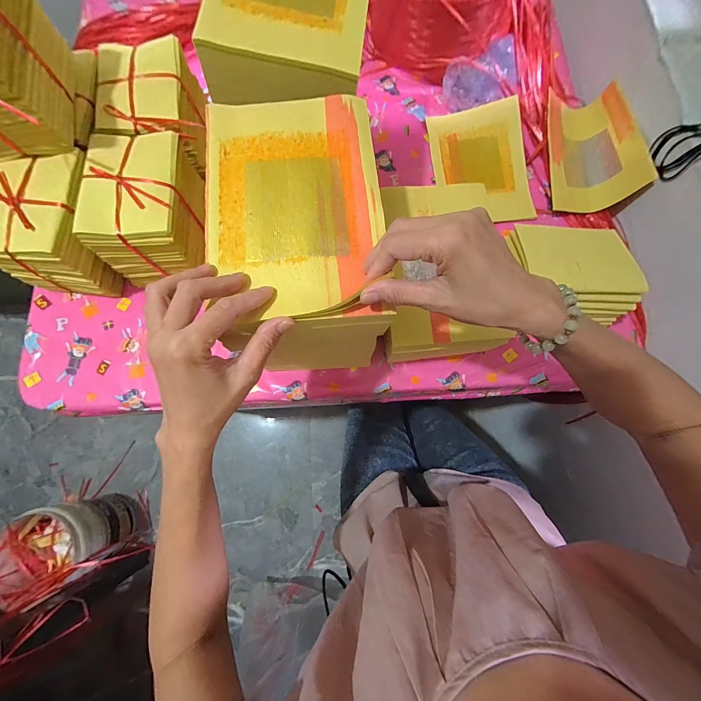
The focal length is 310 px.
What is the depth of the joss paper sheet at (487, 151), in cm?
57.8
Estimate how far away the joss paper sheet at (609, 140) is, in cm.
53.8
